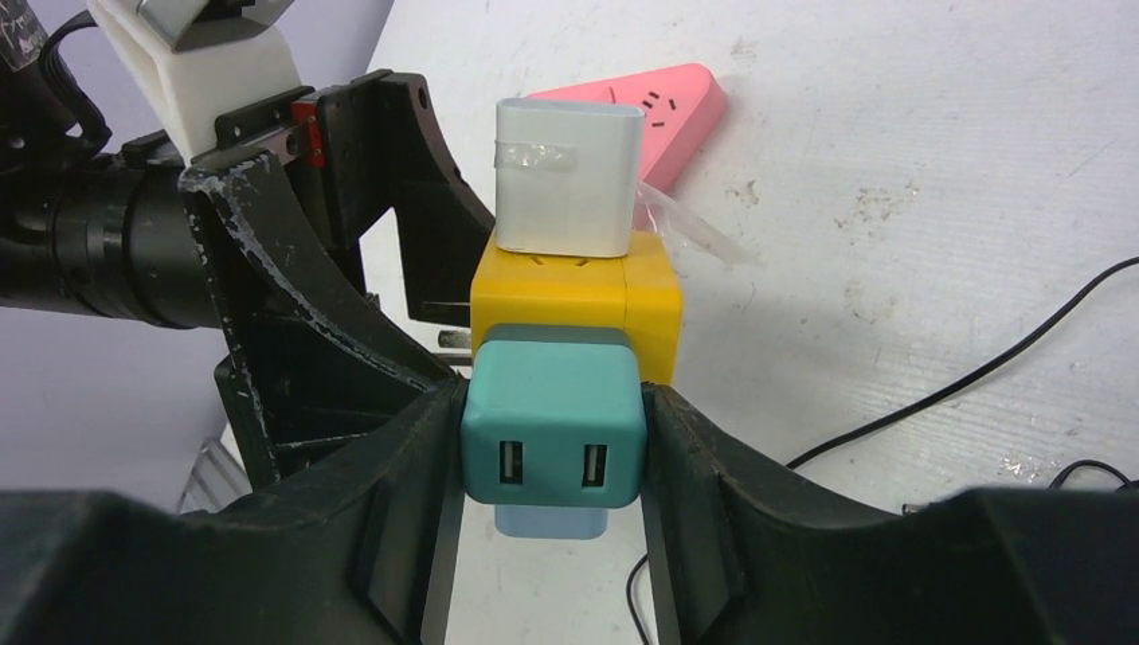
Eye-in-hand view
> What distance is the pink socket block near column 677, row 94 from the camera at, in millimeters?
Estimated at 331 millimeters.
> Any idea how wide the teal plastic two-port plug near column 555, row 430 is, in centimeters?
3.8 centimeters wide.
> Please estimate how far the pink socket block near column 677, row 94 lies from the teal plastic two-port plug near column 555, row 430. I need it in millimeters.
Somewhere around 267 millimeters.
